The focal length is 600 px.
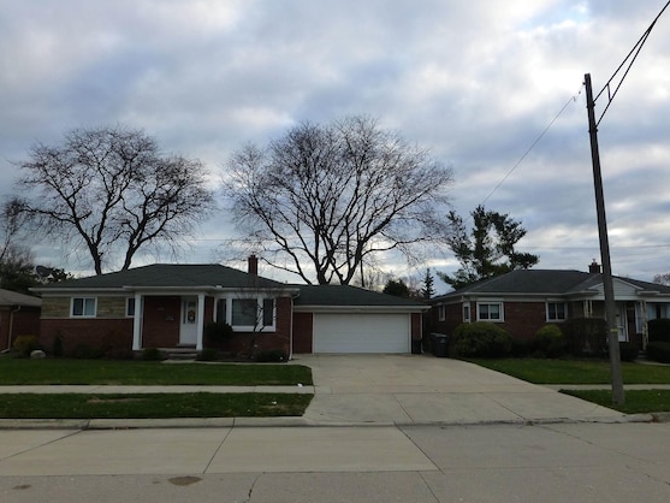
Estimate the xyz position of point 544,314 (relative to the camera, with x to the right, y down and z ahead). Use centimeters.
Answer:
(1129, 341, 3231)

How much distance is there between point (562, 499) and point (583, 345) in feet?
80.9

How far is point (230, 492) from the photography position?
651 cm

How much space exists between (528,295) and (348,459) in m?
25.8

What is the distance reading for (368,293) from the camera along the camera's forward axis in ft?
109

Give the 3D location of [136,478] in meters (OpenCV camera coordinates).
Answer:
(-2.37, 2.70, 7.20)

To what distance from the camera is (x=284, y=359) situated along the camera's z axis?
25.8 metres

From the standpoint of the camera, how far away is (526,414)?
1260 centimetres

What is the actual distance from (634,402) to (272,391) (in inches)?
336

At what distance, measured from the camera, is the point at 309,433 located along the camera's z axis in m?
10.7

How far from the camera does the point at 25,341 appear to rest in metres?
27.8

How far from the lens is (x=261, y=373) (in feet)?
63.2

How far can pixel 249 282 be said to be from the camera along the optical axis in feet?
91.3

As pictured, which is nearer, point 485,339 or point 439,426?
point 439,426

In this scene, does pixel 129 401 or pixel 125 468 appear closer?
pixel 125 468

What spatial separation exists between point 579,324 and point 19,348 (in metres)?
26.4

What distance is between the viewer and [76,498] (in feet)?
20.5

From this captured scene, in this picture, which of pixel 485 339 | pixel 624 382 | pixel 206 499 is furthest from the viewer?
pixel 485 339

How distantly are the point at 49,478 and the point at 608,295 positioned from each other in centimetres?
1195

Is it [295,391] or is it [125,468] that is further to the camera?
[295,391]

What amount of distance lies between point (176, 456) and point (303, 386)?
8029mm

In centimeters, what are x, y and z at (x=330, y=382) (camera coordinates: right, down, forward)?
(-14, 383, 1763)

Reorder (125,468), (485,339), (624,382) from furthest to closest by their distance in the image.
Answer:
1. (485,339)
2. (624,382)
3. (125,468)
